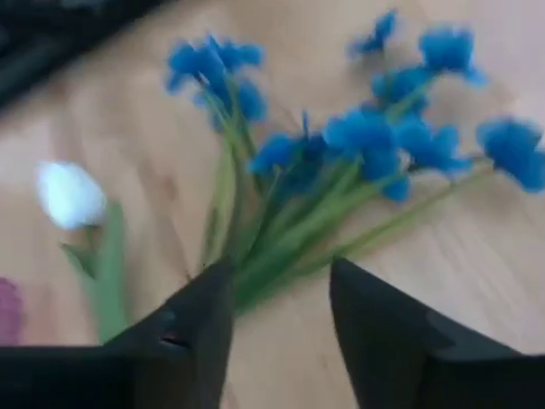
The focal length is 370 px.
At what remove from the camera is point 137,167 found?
240 millimetres

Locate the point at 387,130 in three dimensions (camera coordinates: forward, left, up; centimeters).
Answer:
(15.3, -4.7, 3.0)

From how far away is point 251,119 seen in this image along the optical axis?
0.745ft

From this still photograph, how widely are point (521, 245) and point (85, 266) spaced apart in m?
0.229

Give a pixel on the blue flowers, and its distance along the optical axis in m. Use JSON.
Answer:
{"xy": [341, 148], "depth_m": 0.166}

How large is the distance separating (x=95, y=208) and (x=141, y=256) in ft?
0.135

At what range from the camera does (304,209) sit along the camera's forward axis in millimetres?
178

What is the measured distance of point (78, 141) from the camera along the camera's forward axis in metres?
0.262

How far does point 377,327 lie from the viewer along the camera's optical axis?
7.5 centimetres

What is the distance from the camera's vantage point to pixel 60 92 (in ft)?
0.936

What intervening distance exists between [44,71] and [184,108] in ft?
0.447

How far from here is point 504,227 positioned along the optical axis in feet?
0.575

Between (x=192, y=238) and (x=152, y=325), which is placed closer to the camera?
(x=152, y=325)

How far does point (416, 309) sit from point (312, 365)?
0.380ft

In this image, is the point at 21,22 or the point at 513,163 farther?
the point at 21,22

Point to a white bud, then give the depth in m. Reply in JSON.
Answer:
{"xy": [72, 194], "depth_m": 0.210}

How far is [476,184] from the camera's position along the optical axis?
0.184m

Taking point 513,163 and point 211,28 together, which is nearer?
point 513,163

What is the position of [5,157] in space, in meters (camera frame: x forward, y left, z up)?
(0.278, 0.213, 0.038)
